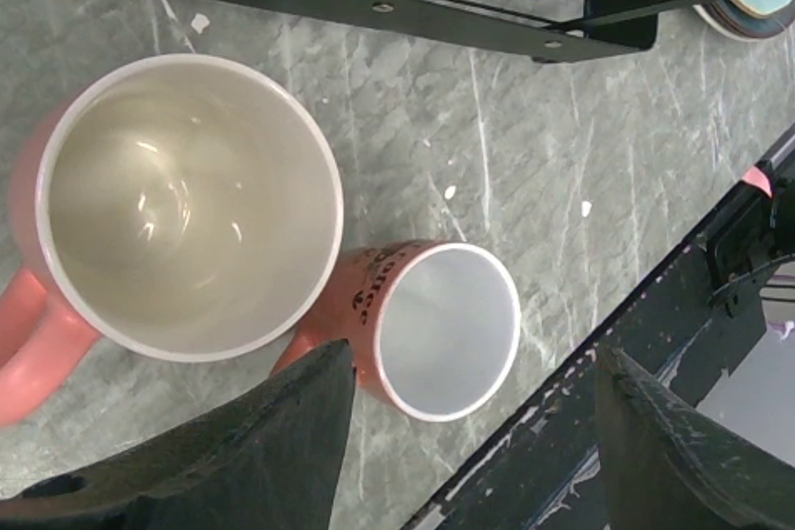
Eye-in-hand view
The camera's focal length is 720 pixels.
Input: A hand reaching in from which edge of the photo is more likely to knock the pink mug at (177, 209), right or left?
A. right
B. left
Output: B.
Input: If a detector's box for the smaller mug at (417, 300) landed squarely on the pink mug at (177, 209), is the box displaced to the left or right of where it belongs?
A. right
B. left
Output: B.
